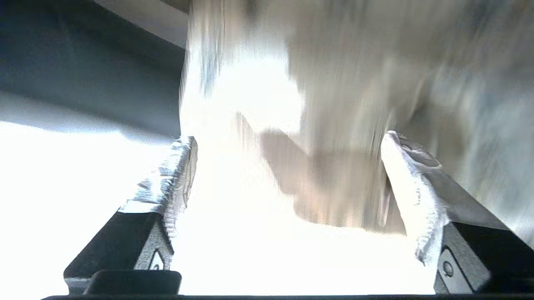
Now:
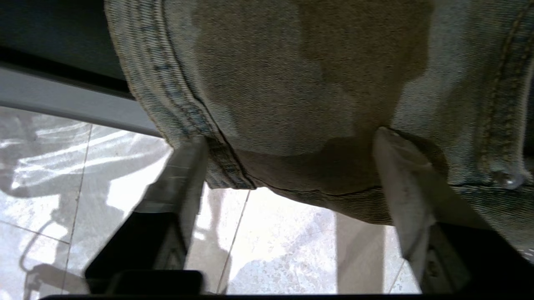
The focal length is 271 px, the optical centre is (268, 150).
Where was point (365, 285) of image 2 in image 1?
out of view
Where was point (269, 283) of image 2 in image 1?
out of view
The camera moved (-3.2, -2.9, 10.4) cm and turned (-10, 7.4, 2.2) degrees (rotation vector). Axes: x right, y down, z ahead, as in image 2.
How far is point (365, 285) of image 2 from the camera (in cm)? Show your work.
In image 1: out of view, so can't triangulate
Depth ≈ 53.7 cm
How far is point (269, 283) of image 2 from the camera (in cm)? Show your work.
In image 1: out of view, so can't triangulate
Depth ≈ 55.4 cm
